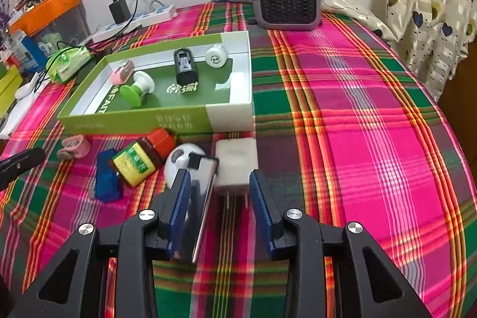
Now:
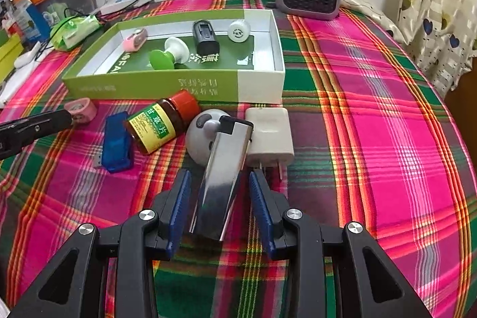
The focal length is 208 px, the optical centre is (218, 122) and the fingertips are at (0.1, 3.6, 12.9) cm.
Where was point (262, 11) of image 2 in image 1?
[239, 33]
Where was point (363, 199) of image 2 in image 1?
[334, 221]
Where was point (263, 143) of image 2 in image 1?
[229, 175]
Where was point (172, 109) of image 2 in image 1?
[150, 147]
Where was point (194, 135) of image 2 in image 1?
[169, 169]
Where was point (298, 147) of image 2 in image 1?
[268, 173]
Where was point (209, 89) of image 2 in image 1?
[184, 123]
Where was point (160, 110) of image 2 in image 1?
[138, 149]
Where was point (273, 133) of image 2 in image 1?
[238, 166]
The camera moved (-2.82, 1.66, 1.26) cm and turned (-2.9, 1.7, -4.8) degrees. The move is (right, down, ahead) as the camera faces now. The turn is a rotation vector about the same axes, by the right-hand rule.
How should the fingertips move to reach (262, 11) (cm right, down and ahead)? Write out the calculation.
Same point in image 1: (239, 33)
Lens distortion: too large to triangulate
Depth by eye ≈ 24.2 cm
Right of the camera ≈ 5.9 cm
Down from the camera ≈ -14.7 cm
From the fingertips = (right, down, depth) - fingertips = (5.9, -14.7, 24.2) - (0.1, 3.6, 12.9) = (5.8, -18.3, 11.3) cm
Would the fingertips close on that exact spot? no
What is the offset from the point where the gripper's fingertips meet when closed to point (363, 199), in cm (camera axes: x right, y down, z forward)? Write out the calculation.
Same point in image 1: (334, 221)
Lens distortion: too large to triangulate
Depth by eye ≈ 11.2 cm
Right of the camera ≈ 10.2 cm
Down from the camera ≈ 5.4 cm
From the fingertips = (right, down, depth) - fingertips = (10.2, 5.4, 11.2) - (0.1, 3.6, 12.9) = (10.1, 1.8, -1.7) cm
Would the fingertips close on that exact spot? no
